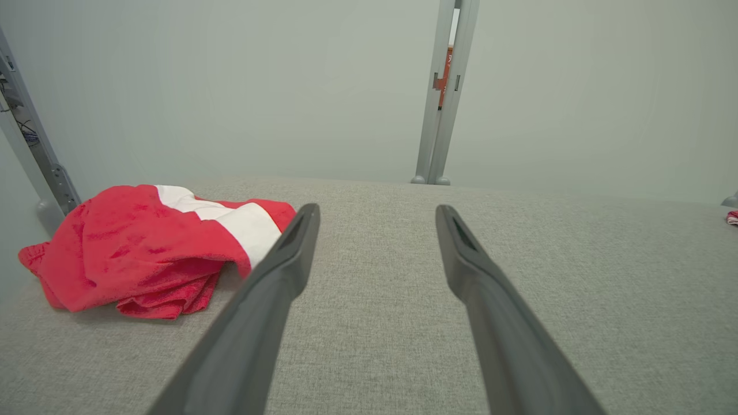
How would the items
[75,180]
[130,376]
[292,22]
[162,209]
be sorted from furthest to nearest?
[75,180] > [292,22] > [162,209] > [130,376]

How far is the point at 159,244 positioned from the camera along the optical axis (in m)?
0.223

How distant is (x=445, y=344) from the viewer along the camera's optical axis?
8.03 inches

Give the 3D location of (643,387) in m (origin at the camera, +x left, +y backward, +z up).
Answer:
(-0.189, -0.182, -0.131)

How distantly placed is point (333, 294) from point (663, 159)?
99.1 cm

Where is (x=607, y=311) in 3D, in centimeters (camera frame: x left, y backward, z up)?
(-20.5, -23.4, -9.8)

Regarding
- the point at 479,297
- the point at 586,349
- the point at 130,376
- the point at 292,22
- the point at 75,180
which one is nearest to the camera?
the point at 479,297

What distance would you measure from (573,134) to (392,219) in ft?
2.111

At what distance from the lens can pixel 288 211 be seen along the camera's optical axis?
27.0 cm

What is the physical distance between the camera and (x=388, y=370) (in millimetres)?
187

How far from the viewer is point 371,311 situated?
225 mm

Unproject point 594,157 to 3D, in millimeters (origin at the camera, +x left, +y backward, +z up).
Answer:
(-600, -738, 106)

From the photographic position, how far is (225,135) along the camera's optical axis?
0.706 metres

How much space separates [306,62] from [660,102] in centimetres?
86.3

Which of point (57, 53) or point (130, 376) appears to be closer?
point (130, 376)

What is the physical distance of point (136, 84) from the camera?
2.102ft

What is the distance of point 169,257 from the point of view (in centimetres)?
20.4

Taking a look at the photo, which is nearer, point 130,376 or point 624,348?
point 130,376

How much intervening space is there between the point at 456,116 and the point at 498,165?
0.183 m

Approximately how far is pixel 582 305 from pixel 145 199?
43.1 cm

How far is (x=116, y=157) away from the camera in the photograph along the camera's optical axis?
72.7cm

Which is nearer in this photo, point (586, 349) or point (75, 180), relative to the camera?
point (586, 349)

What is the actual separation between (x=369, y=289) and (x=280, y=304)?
18.1cm
